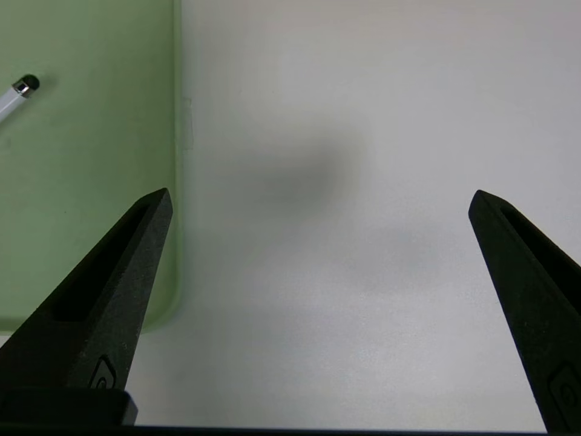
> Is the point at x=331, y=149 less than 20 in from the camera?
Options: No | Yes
Yes
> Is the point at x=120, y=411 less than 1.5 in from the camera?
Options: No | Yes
No
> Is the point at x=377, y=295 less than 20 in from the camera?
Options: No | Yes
Yes
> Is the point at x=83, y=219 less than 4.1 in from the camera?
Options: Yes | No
No
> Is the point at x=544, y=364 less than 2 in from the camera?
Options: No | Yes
No
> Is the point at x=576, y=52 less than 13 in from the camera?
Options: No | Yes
Yes
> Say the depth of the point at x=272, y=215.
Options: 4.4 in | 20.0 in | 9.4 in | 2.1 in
9.4 in
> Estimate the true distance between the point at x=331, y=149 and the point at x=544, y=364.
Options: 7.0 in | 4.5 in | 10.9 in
7.0 in
